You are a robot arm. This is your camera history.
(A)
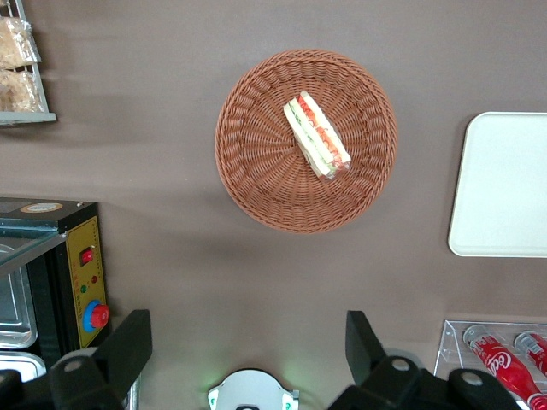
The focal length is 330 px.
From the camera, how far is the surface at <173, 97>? about 0.565 metres
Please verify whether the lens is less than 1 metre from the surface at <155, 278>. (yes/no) yes
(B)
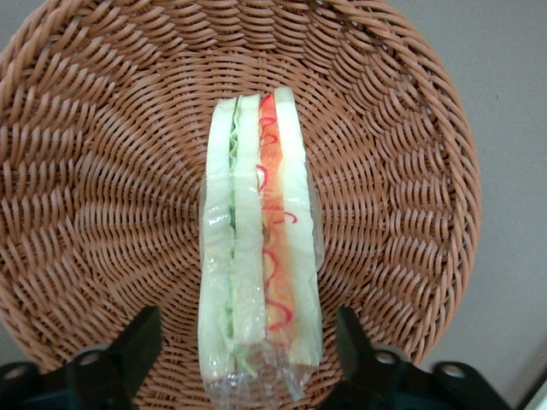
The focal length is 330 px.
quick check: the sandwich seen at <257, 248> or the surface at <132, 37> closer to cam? the sandwich seen at <257, 248>
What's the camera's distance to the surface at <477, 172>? about 0.179 metres
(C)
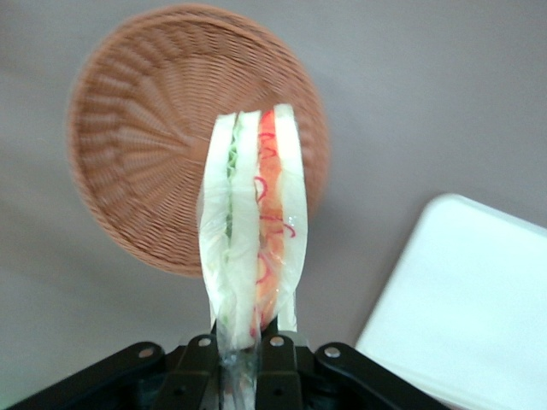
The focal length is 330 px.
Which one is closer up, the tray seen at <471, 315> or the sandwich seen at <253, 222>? the sandwich
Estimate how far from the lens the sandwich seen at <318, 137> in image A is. about 0.484 metres
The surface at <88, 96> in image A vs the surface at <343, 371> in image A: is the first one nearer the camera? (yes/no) yes
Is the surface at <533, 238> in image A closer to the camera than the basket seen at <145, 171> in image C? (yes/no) no
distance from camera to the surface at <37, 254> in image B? about 0.214 metres
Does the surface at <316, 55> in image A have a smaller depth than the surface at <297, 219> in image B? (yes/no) no
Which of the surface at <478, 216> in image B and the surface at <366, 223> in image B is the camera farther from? the surface at <366, 223> in image B
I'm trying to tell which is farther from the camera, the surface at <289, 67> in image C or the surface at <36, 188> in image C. the surface at <36, 188> in image C
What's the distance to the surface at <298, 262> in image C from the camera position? about 0.140 metres
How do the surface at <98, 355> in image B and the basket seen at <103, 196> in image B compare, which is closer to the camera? the surface at <98, 355> in image B
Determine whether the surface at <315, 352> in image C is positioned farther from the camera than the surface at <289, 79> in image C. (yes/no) no
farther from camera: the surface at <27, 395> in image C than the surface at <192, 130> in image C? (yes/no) yes
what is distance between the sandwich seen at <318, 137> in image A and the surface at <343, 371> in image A about 0.516 metres
